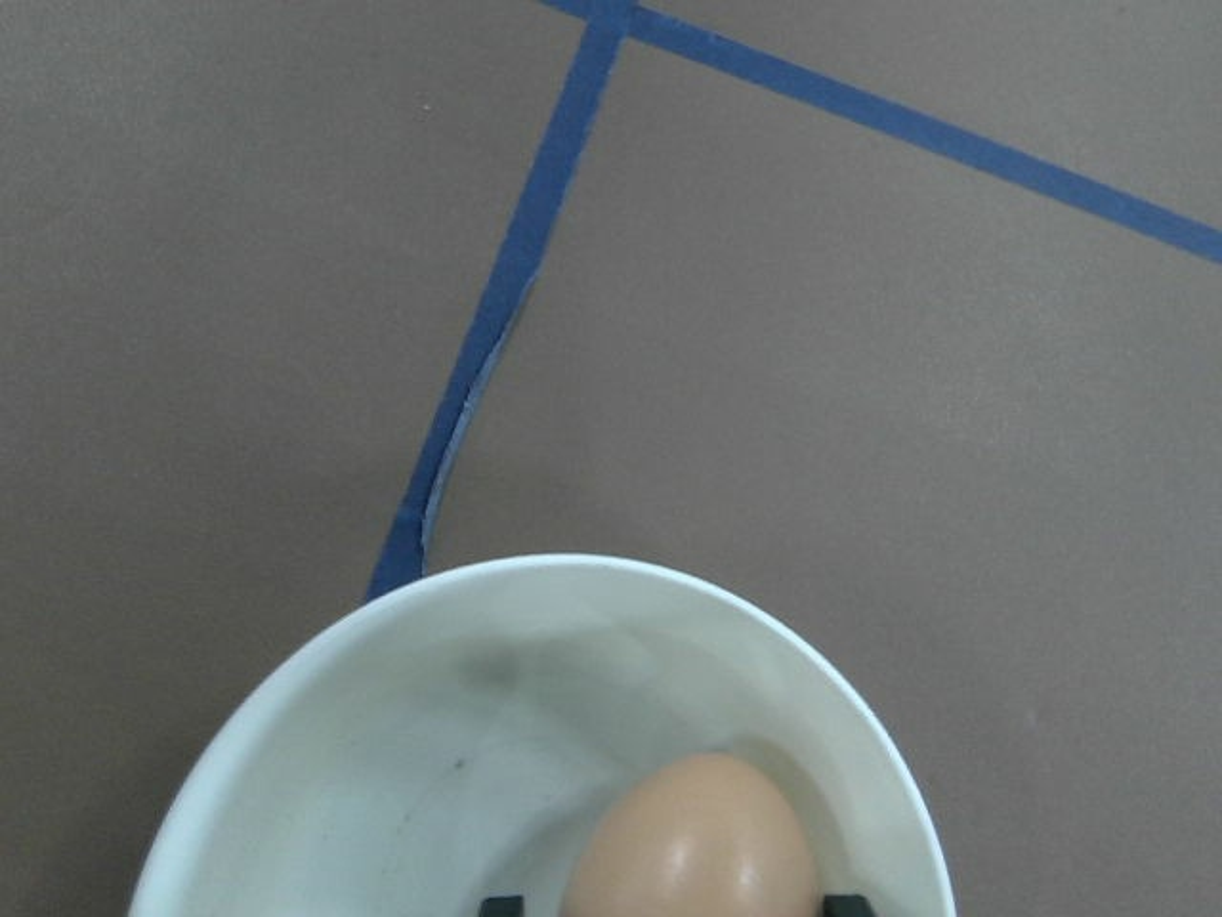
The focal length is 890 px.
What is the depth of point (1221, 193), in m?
0.243
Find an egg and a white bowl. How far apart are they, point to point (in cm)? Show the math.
Egg: pixel (701, 841), depth ~ 15.1 cm
White bowl: pixel (426, 765), depth ~ 17.0 cm
Difference across the image ~ 5.1 cm
Depth difference = 17.0 - 15.1 = 1.9 cm
Distance = sqrt(difference across the image**2 + depth difference**2) = sqrt(5.1**2 + 1.9**2) = 5.4 cm
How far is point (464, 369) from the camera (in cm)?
19.6
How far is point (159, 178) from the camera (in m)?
0.195
